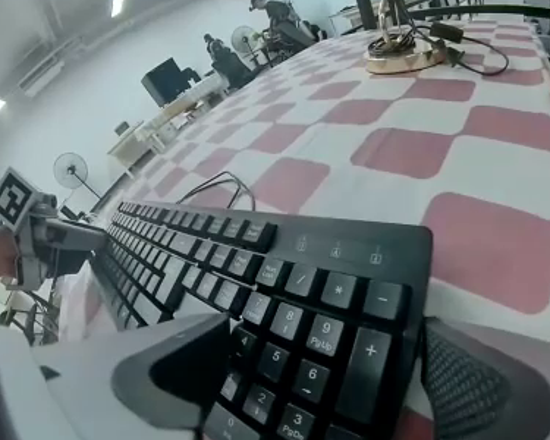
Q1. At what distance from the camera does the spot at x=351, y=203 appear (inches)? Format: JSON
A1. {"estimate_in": 6.3}

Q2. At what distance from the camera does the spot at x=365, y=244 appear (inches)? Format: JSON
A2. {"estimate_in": 4.0}

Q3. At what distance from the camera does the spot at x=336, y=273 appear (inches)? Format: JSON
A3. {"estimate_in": 4.0}

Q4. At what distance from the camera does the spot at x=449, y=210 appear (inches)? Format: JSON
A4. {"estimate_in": 4.5}

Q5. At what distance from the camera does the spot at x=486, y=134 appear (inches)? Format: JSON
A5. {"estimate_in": 5.1}

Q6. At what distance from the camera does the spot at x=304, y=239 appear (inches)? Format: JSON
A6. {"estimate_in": 4.8}

